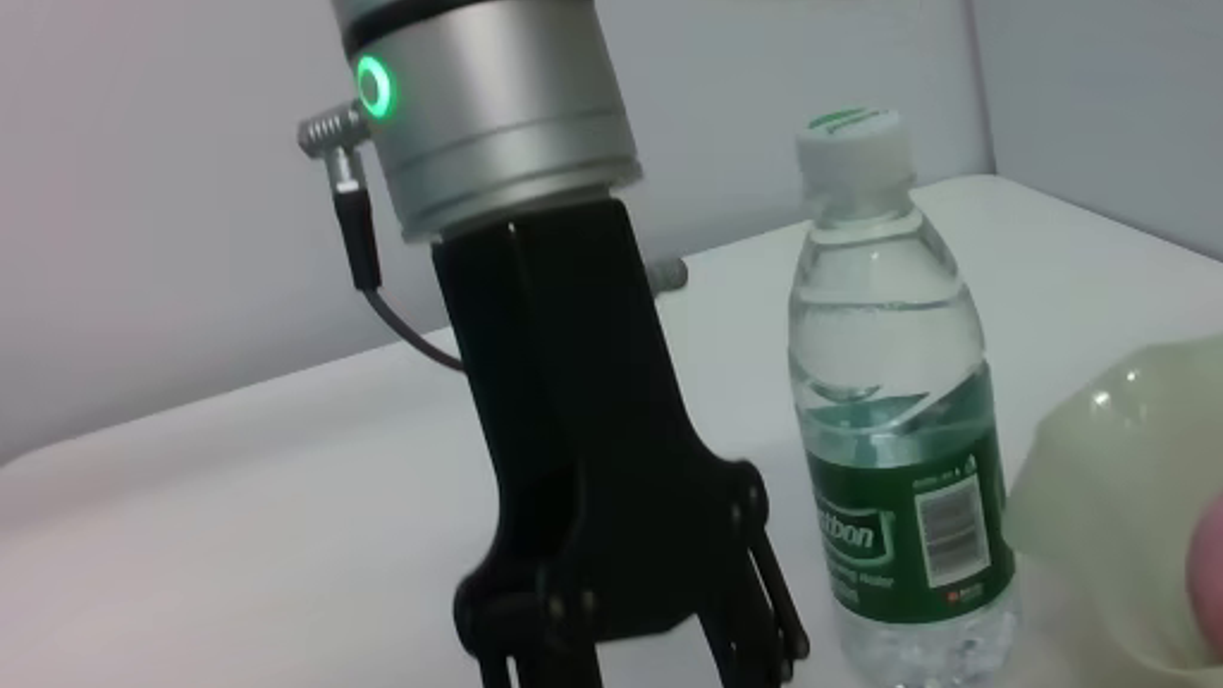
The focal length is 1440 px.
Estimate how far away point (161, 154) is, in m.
0.779
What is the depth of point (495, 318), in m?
0.307
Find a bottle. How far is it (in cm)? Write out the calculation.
Location: (889, 354)
Edge pixels: (798, 418), (989, 387)
Span in pixels = √((989 − 798)² + (418 − 387)²) = 193 px
Actual span ≈ 5.7 cm
Distance from the camera = focal length × actual span ÷ span in pixels = 1440 × 5.7 ÷ 193 = 42.5 cm
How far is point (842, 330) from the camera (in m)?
0.412
